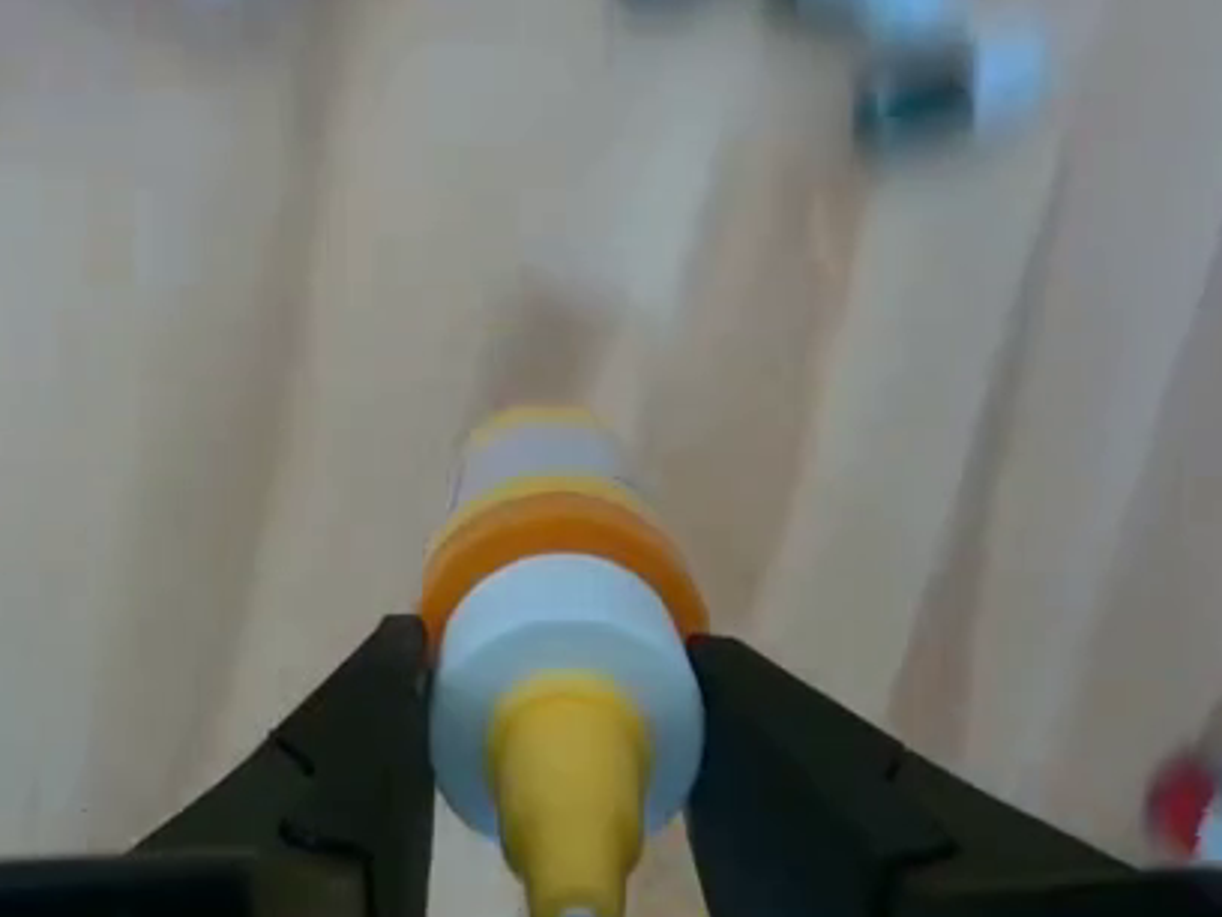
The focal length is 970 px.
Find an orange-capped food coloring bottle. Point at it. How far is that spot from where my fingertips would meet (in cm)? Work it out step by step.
Where the fingertips would meet: at (568, 668), depth ~ 11.0 cm
Orange-capped food coloring bottle: at (561, 603), depth ~ 9.2 cm
Forward = object depth - fingertip depth = 9.2 - 11.0 = -1.8 cm
Right of the fingertips ~ -0.2 cm
Down from the fingertips ~ -0.9 cm
Straight-line distance = sqrt(forward**2 + right**2 + down**2) = sqrt((-1.8)**2 + (-0.2)**2 + (-0.9)**2) = 2.0 cm
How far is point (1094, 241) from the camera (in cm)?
25.2
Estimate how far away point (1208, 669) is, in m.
0.271
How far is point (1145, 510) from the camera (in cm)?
26.4
